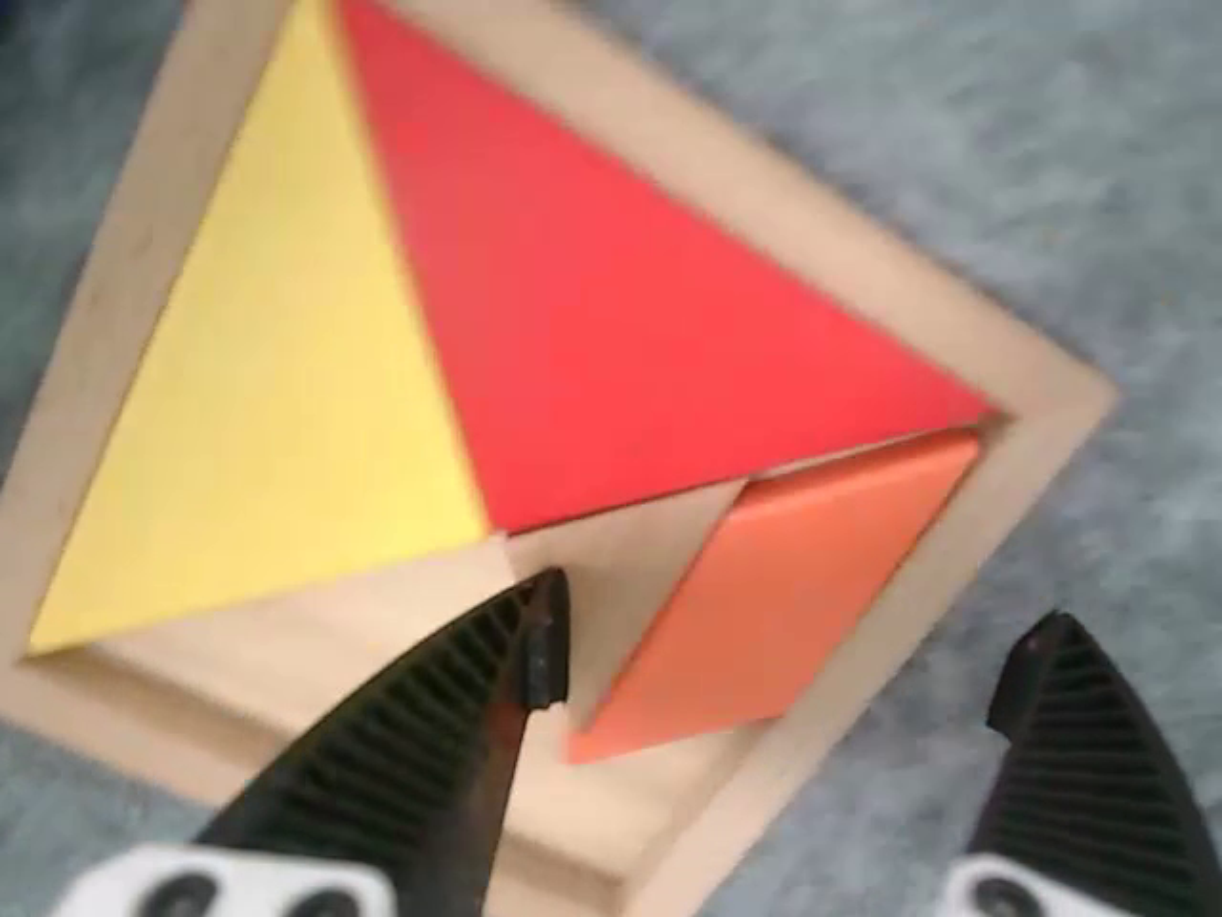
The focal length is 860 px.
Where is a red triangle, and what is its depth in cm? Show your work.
Location: (634, 358)
Opposite edges: (481, 482), (667, 198)
Apparent span = √((667 − 481)² + (482 − 198)²) = 339 px
True span ≈ 4.3 cm
Distance from the camera = focal length × true span ÷ apparent span = 860 × 4.3 ÷ 339 = 10.9 cm
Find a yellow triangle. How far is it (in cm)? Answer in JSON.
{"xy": [287, 447], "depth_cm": 11.3}
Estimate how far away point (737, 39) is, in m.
0.10
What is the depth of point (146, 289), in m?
0.11
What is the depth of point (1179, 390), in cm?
11.8
